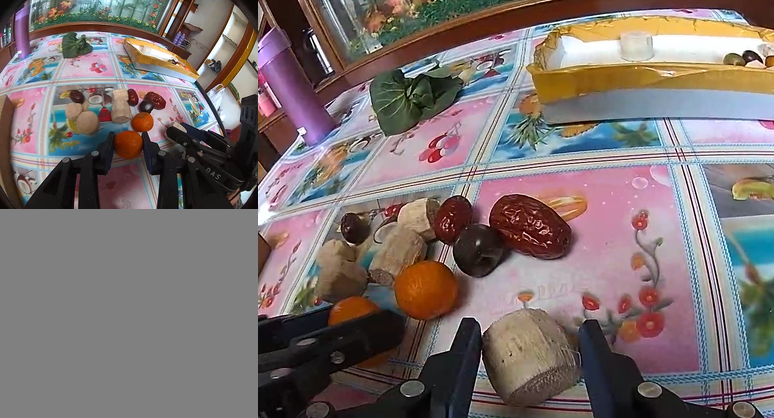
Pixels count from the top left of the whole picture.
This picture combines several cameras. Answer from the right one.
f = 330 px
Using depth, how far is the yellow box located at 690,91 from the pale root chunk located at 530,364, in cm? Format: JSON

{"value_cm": 20.7}

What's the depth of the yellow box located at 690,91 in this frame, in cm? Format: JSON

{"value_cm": 19.7}

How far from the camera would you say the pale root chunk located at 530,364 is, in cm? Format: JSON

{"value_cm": 9.9}

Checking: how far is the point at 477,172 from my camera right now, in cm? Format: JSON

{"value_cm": 23.8}

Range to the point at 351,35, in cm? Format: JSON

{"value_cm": 123.3}

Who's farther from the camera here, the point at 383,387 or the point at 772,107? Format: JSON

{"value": "point at 772,107"}

